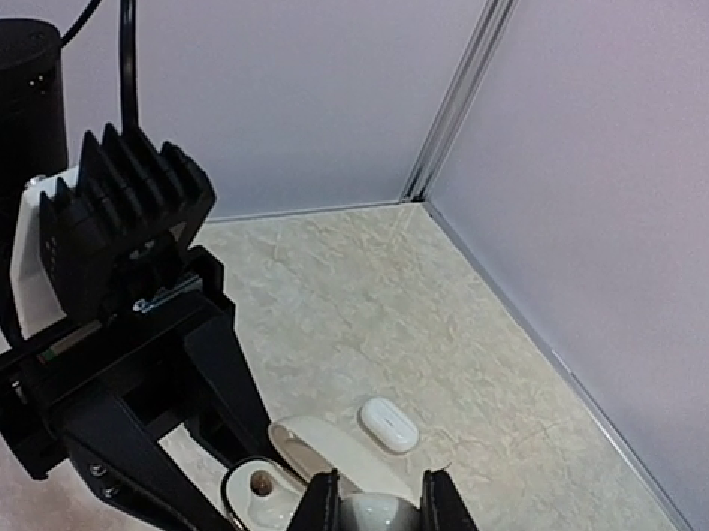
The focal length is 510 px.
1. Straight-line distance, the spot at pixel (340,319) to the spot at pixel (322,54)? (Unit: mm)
335 millimetres
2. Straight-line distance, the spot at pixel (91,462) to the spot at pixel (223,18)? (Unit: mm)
510 millimetres
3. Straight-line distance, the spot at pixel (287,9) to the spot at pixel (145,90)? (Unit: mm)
191 millimetres
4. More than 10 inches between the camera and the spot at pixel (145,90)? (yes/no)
Yes
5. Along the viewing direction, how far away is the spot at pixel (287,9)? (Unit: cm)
54.5 centimetres
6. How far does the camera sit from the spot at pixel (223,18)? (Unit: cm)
51.4 centimetres
